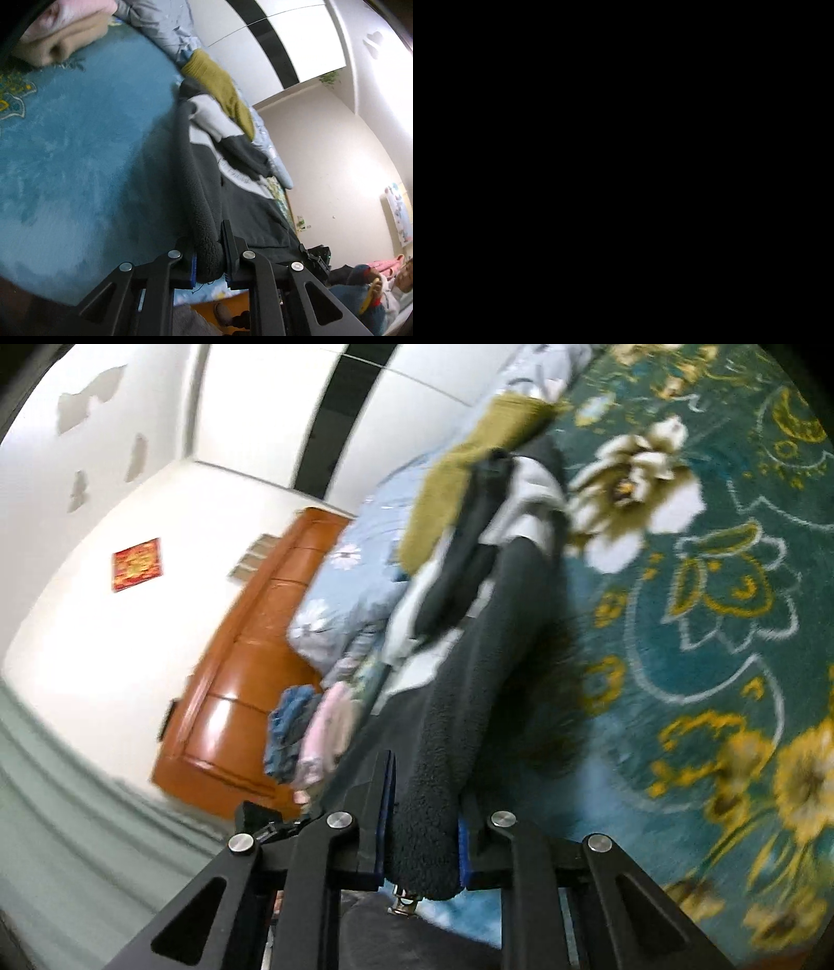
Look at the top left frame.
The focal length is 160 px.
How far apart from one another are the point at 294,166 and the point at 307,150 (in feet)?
1.346

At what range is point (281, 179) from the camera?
112.0 centimetres

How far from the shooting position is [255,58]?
4.650 ft

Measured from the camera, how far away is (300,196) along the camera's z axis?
87.56 inches

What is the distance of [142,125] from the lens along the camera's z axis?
213mm

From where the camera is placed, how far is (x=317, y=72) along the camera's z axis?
1.415 m

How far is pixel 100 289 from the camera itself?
0.044 metres

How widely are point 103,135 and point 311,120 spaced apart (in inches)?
132.63

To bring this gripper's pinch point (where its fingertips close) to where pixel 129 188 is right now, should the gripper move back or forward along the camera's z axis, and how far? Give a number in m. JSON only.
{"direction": "forward", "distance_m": 0.031}

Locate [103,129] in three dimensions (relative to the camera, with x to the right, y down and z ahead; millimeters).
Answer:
(-126, -62, 152)

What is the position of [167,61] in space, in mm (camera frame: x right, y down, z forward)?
(-133, -384, 386)

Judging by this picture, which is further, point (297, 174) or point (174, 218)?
point (297, 174)

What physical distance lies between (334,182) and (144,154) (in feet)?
8.706

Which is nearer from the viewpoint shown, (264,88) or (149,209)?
(149,209)

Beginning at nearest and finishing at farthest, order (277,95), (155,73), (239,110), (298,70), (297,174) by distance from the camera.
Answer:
1. (155,73)
2. (239,110)
3. (298,70)
4. (297,174)
5. (277,95)

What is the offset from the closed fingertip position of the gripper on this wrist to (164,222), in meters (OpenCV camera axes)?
(-0.055, 0.015, 0.055)

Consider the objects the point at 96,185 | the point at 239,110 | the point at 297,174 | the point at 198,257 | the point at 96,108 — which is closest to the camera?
the point at 198,257

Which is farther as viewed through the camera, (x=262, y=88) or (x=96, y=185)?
(x=262, y=88)

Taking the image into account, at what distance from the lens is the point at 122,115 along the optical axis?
185mm

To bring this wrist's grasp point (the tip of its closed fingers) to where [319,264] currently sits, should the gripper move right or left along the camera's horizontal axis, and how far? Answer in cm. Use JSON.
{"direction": "right", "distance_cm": 28.4}

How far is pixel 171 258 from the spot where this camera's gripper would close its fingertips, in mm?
60

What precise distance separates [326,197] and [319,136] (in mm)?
1150

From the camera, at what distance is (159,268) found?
66 millimetres

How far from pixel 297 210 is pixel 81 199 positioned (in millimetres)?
2580

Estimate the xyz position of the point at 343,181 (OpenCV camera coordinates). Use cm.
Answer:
(207.2, -0.8, 180.3)

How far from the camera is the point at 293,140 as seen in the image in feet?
8.670

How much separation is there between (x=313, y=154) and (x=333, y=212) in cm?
106.0
